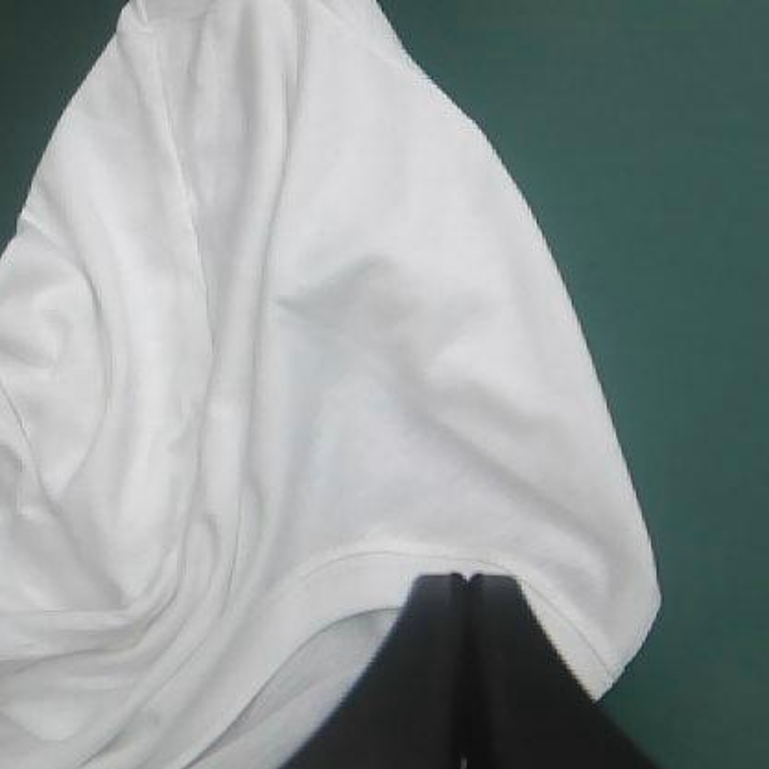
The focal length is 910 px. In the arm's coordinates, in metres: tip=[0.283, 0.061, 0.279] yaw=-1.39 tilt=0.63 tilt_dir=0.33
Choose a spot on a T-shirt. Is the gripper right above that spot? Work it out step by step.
T-shirt: at (238, 369)
Where the gripper would land: (515, 639)
Gap right in the image: about -0.103 m
Gap up in the image: about 0.095 m
Image right, in the arm's axes = (cos(yaw), sin(yaw)) = (cos(-1.39), sin(-1.39)) = (0.180, -0.984)
Image up, in the arm's axes = (-sin(yaw), cos(yaw)) = (0.984, 0.180)
Move = gap right * image right + gap up * image up = -0.103 * (0.180, -0.984) + 0.095 * (0.984, 0.180) = (0.075, 0.118) m
Goal = tip + move = (0.283, 0.061) + (0.075, 0.118) = (0.358, 0.179) m
Distance to move = sqrt(0.075^2 + 0.118^2) = 0.140 m
Lined up (within 0.02 m)? 0.140 >= 0.02, so no
